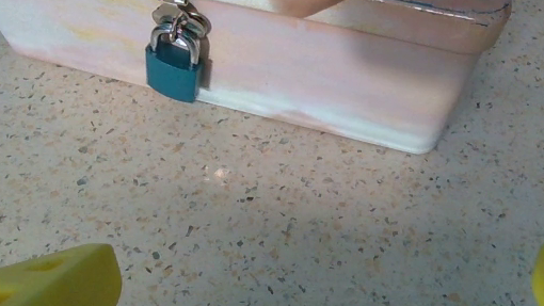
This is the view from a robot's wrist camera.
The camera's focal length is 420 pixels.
(1) Pushing the padlock from its right side in the image, would it travel toward the middle or the edge of the photo?
Options: the middle | the edge
Solution: the edge
(2) If only the right half of the picture were kept, would the padlock be cropped out?
Options: yes | no
Solution: yes
